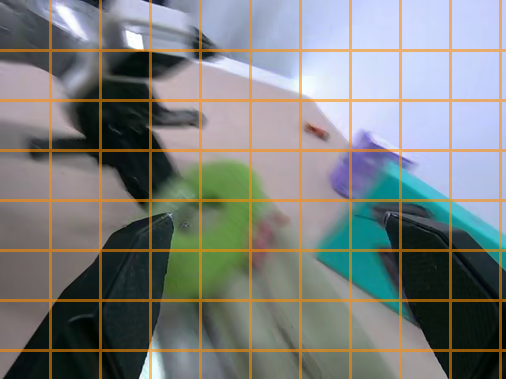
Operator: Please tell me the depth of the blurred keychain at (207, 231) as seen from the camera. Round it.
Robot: 18 centimeters
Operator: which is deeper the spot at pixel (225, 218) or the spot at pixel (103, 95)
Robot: The spot at pixel (103, 95)
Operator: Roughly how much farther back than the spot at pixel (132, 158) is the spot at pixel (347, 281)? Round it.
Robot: 18 centimeters
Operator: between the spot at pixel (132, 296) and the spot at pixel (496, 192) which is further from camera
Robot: The spot at pixel (496, 192)
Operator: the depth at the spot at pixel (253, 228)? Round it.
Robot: 19 centimeters
